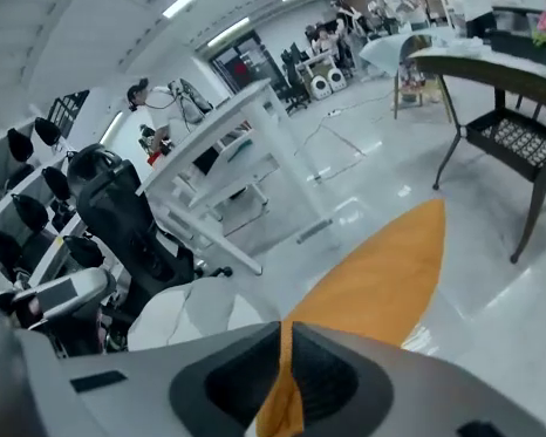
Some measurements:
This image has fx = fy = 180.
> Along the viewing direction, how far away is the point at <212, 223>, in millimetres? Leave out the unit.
1967
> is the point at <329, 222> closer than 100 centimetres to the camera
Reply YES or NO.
YES.
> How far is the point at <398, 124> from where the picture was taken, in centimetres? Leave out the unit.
127.1
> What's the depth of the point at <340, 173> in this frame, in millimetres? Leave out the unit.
1278
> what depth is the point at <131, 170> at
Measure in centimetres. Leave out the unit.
82.0
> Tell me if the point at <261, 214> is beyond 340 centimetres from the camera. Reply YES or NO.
NO.
